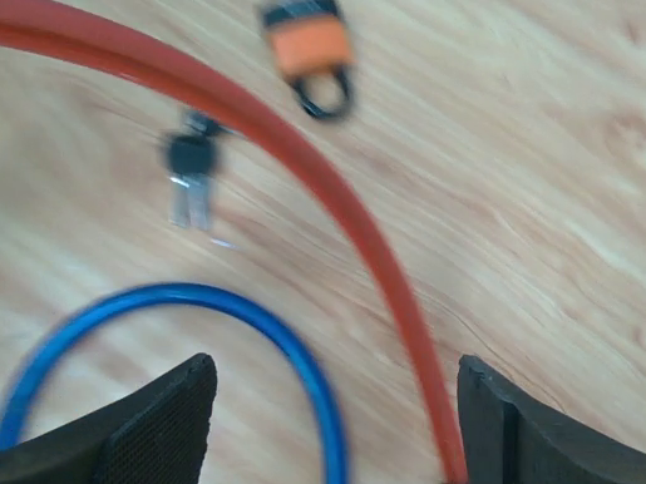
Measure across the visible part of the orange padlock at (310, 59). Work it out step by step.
Physical size ≈ 4.3 cm
Endpoints: (279, 70), (350, 46)
Size in the image = √((350 − 279)² + (70 − 46)²) = 75 px
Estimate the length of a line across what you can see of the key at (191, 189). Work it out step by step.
Physical size ≈ 5.1 cm
Endpoints: (191, 134), (191, 226)
Size in the image = 226 − 134 = 92 px
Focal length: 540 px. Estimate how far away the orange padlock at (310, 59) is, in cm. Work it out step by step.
Depth = focal length × physical size / size in the image = 540 × 4.3 / 75 = 31.0 cm
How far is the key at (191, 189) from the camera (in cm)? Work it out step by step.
Depth = focal length × physical size / size in the image = 540 × 5.1 / 92 = 29.9 cm
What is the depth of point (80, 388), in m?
0.28
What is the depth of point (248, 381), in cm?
28.5
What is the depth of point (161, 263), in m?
0.29
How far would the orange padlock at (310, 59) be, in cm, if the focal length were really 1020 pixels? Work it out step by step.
Depth = focal length × physical size / size in the image = 1020 × 4.3 / 75 = 58.5 cm
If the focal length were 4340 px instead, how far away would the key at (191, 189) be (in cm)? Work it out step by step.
Depth = focal length × physical size / size in the image = 4340 × 5.1 / 92 = 240.6 cm
